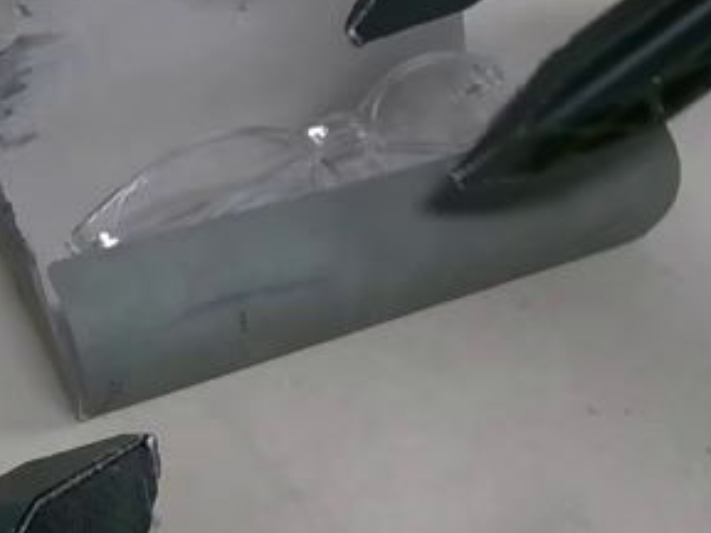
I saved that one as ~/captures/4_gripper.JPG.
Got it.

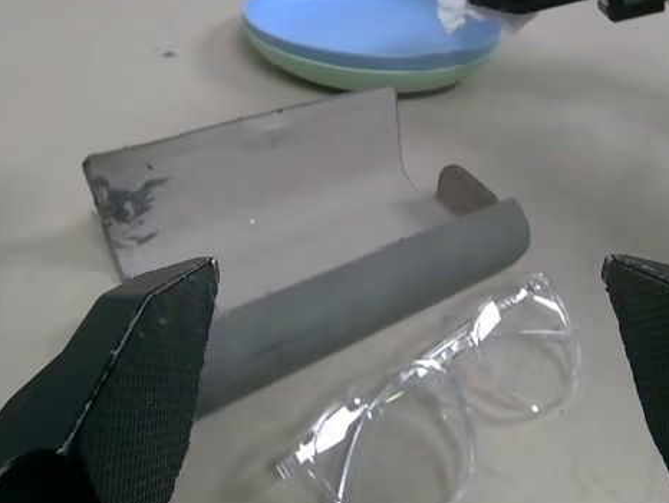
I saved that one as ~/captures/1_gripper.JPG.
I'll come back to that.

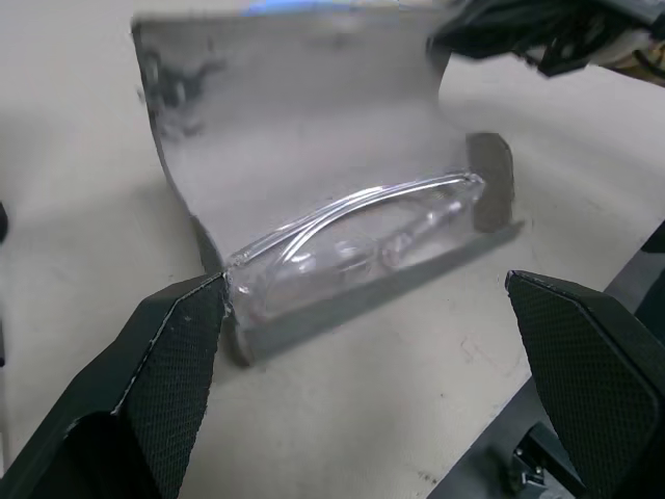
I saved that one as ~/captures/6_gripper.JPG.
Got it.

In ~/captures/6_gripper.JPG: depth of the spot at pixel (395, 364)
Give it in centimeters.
around 16cm
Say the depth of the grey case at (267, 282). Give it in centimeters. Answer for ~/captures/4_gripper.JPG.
around 19cm
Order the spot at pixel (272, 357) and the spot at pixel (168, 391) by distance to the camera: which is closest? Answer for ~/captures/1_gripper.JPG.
the spot at pixel (168, 391)
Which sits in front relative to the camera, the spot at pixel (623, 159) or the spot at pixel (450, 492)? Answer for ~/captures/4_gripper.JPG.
the spot at pixel (450, 492)
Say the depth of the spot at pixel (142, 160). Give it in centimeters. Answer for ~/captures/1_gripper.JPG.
around 23cm
